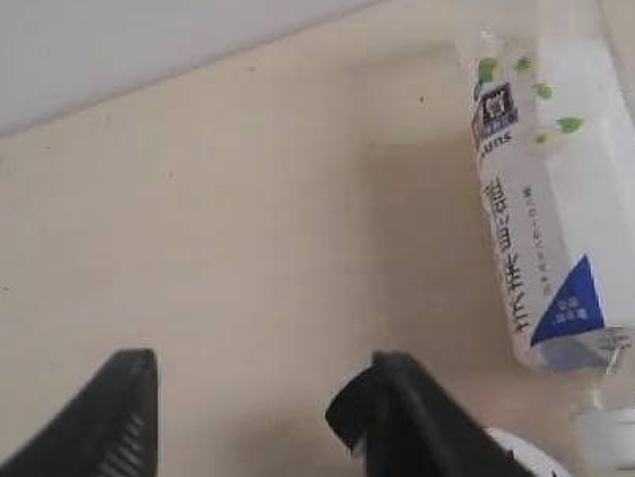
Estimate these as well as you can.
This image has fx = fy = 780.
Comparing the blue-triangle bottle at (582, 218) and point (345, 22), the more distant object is point (345, 22).
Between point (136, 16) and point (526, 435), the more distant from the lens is point (136, 16).
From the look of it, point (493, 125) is 312 millimeters from the camera.
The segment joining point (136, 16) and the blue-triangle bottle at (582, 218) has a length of 224 millimeters.
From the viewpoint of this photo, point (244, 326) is 345 millimeters away.
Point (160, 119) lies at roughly 400 millimeters from the camera.
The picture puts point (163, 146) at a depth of 392 millimeters.
